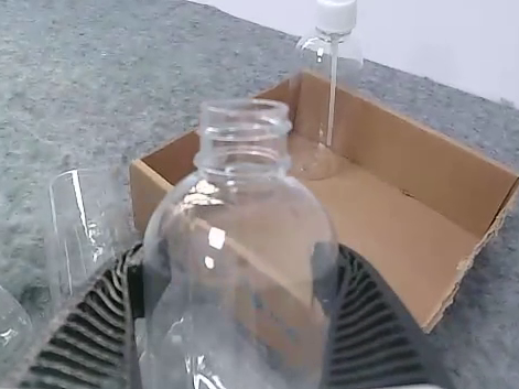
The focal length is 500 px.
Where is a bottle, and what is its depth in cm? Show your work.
Position in the image: (331, 51)
Endpoints: (301, 63), (361, 65)
Size in the image = √((361 − 301)² + (65 − 63)²) = 60 px
Real size ≈ 4.1 cm
Depth = focal length × real size / size in the image = 500 × 4.1 / 60 = 34.2 cm
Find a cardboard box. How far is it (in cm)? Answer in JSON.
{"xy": [413, 200], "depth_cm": 38.2}
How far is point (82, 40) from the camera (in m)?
0.522
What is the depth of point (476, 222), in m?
0.354
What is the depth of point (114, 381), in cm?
8.4
